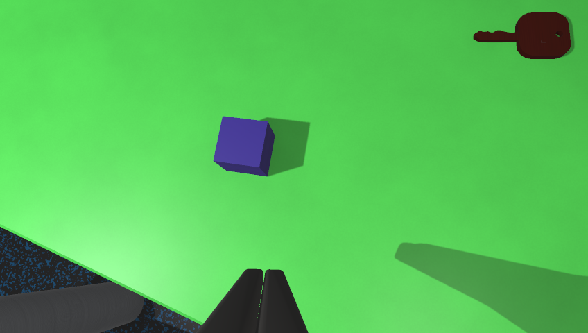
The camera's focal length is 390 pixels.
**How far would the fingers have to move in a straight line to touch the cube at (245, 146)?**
Around 8.1 cm.

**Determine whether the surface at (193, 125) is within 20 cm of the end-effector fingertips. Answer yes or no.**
Yes.

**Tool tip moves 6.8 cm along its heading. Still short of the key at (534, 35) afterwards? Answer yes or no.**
Yes.

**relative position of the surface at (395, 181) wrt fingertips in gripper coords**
Right: 6.8 cm; up: 1.5 cm; forward: 7.8 cm.

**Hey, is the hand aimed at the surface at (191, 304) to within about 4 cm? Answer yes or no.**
No.

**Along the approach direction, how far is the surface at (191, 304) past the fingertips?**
Around 5.9 cm.

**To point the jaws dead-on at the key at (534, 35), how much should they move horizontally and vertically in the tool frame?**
Right: 15.0 cm; up: 9.6 cm.

